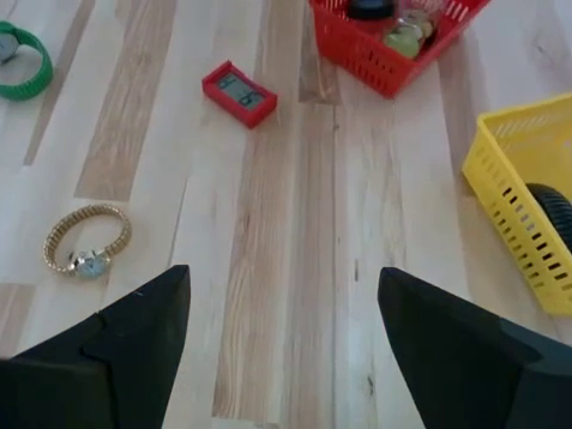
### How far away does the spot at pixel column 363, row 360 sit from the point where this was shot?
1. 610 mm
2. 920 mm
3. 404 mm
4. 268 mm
4

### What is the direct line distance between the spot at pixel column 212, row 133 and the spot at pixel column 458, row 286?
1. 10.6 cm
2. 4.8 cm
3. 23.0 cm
3

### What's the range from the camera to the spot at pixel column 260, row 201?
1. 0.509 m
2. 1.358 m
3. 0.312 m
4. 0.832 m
3

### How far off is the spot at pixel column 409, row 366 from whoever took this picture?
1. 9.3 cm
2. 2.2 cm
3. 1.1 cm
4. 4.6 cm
1

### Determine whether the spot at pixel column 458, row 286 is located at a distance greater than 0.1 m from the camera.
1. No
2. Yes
2

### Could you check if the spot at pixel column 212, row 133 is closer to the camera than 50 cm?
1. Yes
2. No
1

